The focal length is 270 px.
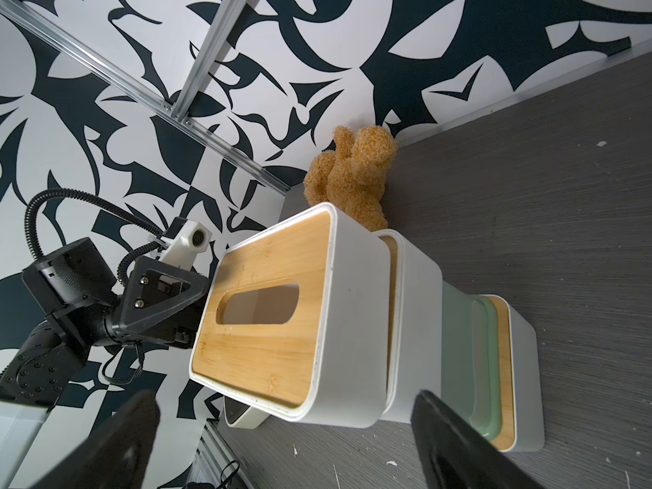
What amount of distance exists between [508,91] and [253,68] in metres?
0.47

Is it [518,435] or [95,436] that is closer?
[95,436]

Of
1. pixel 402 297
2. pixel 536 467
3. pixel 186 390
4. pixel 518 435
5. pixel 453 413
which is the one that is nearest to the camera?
pixel 453 413

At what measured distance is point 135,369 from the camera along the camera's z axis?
2.122 ft

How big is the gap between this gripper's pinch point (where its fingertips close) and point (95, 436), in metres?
0.06

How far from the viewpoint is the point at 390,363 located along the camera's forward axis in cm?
17.3

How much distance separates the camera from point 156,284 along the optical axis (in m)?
0.24

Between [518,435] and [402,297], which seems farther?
[518,435]

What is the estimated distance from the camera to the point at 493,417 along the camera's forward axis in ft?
0.85

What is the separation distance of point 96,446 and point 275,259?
14.6 centimetres

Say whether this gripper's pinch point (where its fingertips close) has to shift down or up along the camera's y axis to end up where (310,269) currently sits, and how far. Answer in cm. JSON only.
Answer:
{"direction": "up", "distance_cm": 3.7}

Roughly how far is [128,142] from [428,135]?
738 mm

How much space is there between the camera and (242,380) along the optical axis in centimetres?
17.9

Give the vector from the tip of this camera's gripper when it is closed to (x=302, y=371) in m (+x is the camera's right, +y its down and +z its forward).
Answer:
(-0.001, 0.013, 0.053)

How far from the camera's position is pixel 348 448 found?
0.45 meters

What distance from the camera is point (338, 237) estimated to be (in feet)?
0.51

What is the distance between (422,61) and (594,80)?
0.22 meters

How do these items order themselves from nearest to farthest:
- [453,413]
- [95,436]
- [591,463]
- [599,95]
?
1. [95,436]
2. [453,413]
3. [591,463]
4. [599,95]

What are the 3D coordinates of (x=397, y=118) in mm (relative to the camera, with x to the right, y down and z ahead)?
(145, -251, 616)

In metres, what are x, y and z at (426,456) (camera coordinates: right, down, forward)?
(0.031, 0.063, 0.092)

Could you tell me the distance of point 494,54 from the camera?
1.530 ft

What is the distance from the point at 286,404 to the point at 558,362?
328 millimetres

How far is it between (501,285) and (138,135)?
33.64 inches

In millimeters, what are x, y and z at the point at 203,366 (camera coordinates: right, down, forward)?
(-106, 98, 222)

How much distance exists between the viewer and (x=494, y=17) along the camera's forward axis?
0.42m

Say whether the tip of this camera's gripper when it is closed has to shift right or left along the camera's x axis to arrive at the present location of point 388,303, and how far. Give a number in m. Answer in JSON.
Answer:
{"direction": "right", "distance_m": 0.050}

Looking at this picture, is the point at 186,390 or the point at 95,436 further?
the point at 186,390
